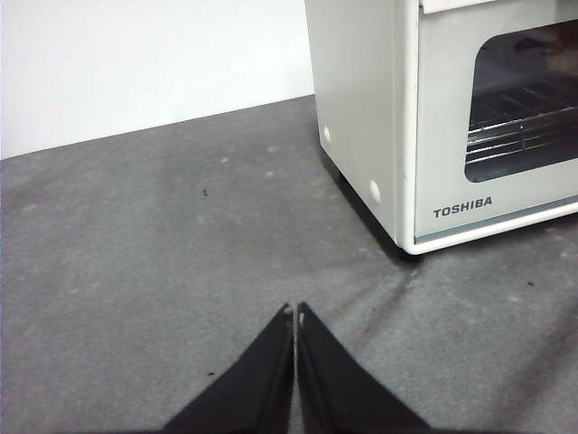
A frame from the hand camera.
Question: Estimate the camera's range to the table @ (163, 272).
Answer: 350 mm.

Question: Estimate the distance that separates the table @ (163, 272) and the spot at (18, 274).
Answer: 146 mm.

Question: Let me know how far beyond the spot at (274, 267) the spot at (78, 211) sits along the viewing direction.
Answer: 136 mm.

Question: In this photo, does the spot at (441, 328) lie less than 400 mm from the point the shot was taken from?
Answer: Yes.

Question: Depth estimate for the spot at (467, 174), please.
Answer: 260 mm.

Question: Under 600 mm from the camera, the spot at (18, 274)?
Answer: Yes.

